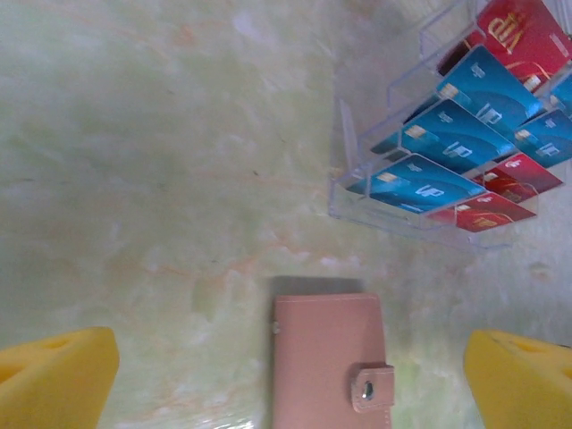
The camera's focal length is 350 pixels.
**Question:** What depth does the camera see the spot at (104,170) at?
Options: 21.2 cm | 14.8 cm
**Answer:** 14.8 cm

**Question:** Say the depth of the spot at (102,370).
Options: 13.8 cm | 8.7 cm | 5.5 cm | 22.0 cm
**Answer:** 8.7 cm

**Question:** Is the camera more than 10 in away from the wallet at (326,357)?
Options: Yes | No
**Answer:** No

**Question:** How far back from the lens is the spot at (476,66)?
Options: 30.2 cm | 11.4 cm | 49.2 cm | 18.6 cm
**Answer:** 18.6 cm

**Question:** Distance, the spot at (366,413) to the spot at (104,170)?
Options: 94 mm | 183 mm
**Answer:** 183 mm

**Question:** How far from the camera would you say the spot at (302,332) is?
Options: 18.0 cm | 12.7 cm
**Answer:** 18.0 cm

